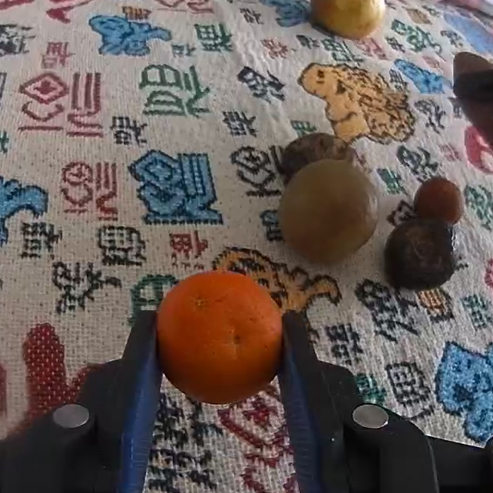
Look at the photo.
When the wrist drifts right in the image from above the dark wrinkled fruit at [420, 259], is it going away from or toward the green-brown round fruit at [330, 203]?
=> away from
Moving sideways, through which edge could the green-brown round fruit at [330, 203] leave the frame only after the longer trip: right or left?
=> left
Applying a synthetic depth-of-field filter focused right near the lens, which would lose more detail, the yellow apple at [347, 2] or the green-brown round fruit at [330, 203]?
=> the yellow apple
